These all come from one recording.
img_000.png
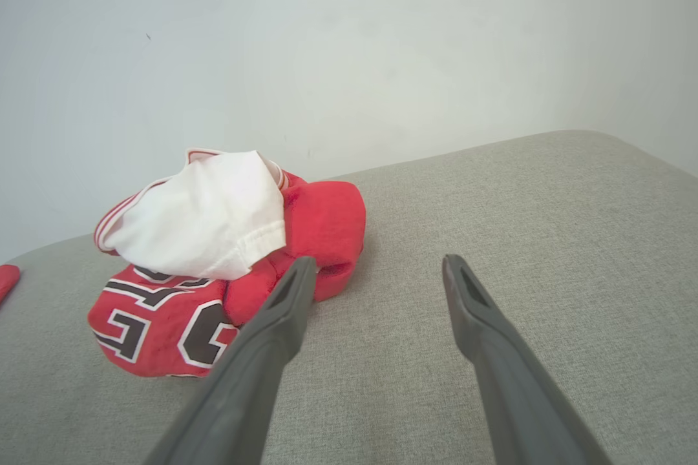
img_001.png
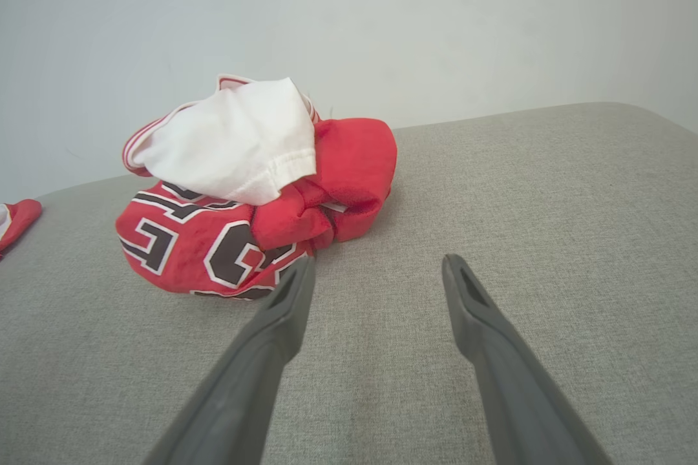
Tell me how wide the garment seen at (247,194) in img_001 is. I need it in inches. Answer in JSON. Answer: {"estimate_in": 4.0}
